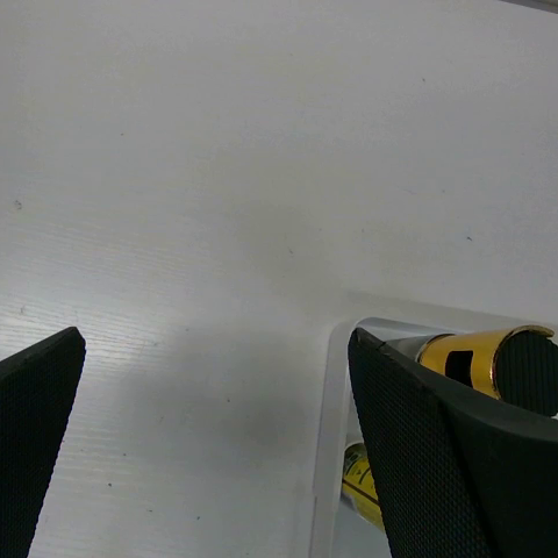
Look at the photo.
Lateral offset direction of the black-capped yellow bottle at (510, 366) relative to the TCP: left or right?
I'd say right.
